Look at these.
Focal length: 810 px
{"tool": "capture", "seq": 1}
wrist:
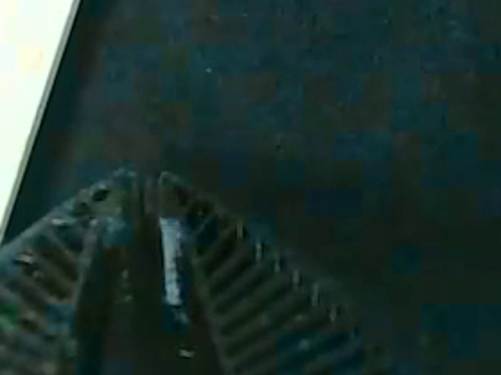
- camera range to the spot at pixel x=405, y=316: 14.4 cm
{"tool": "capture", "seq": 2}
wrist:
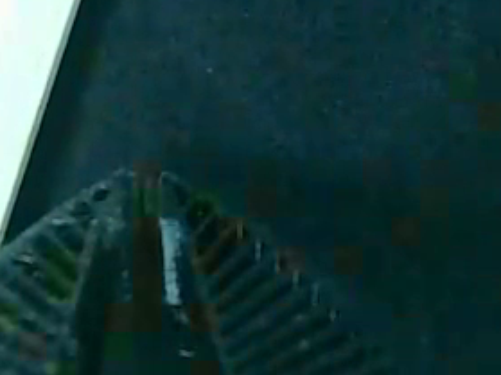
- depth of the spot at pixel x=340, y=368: 9.5 cm
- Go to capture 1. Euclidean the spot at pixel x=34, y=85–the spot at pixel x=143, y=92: 1.7 cm
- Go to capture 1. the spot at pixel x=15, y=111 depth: 12.9 cm
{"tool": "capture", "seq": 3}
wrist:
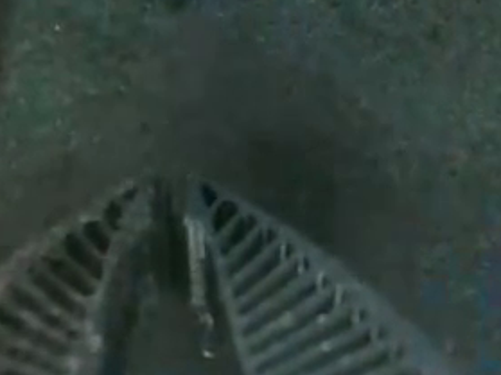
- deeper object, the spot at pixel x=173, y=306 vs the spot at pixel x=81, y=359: The spot at pixel x=173, y=306
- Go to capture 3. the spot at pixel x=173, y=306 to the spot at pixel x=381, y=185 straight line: 4.5 cm
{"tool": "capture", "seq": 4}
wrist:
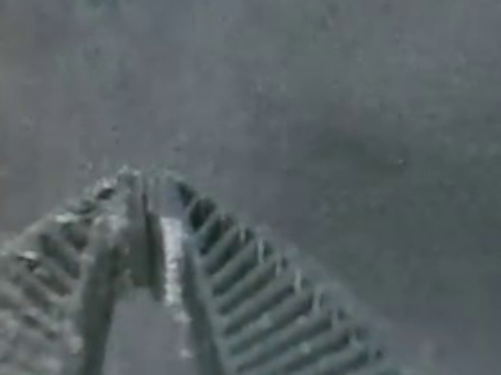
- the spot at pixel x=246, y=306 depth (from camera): 10.3 cm
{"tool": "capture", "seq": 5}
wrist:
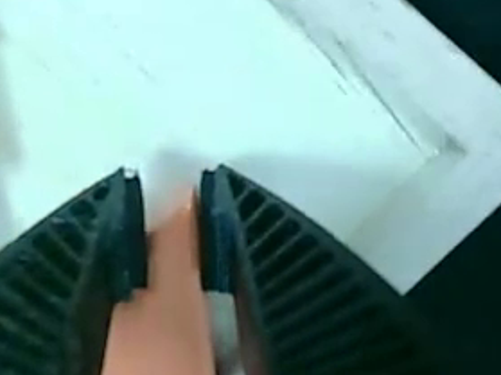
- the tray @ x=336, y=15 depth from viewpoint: 11.7 cm
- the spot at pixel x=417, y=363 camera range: 9.4 cm
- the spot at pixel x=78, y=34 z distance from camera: 11.9 cm
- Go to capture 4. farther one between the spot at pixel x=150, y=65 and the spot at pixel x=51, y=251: The spot at pixel x=150, y=65
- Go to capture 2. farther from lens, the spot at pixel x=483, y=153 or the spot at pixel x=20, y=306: The spot at pixel x=483, y=153
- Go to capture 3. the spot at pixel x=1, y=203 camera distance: 14.7 cm
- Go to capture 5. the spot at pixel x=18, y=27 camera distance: 11.8 cm
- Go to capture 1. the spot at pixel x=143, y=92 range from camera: 13.2 cm
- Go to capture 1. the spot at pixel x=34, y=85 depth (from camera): 12.9 cm
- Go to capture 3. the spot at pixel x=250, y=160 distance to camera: 15.4 cm
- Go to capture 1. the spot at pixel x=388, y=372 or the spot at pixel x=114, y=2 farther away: The spot at pixel x=114, y=2
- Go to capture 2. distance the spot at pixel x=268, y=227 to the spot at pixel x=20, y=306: 4.9 cm
